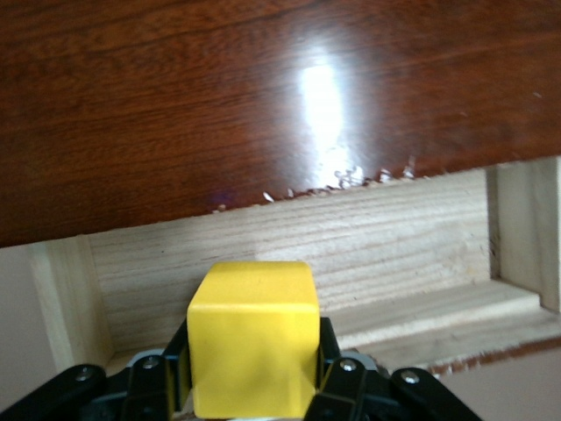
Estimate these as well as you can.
Looking at this photo, what's the depth of the block located at <254, 337>?
(a) 1.5 centimetres
(b) 12.8 centimetres
(c) 6.2 centimetres
(d) 3.0 centimetres
=> b
Determine the distance from the surface at <136, 317> to the block located at <254, 337>.
(a) 6.8 centimetres
(b) 3.3 centimetres
(c) 14.1 centimetres
=> c
Find how much deeper the surface at <420, 235> is than the surface at <84, 260> in this image.
(a) 4.5 centimetres
(b) 6.5 centimetres
(c) 3.1 centimetres
(d) 9.3 centimetres
=> a
Give the depth of the surface at <39, 149> relative to the camera.
(a) 9.3 centimetres
(b) 20.1 centimetres
(c) 13.7 centimetres
=> c
how far behind the surface at <97, 405>, depth-wise, is the surface at <136, 317>?
(a) 8.1 centimetres
(b) 21.5 centimetres
(c) 13.2 centimetres
=> c
Estimate how far from the lens the surface at <174, 224> is.
(a) 6.9 centimetres
(b) 12.5 centimetres
(c) 22.9 centimetres
(d) 3.8 centimetres
=> c
In this picture, how far from the camera is the surface at <507, 31>?
(a) 16.0 centimetres
(b) 7.4 centimetres
=> a
Using depth, how far is the surface at <507, 31> from the surface at <97, 405>?
(a) 10.6 centimetres
(b) 2.4 centimetres
(c) 22.5 centimetres
(d) 5.0 centimetres
=> c
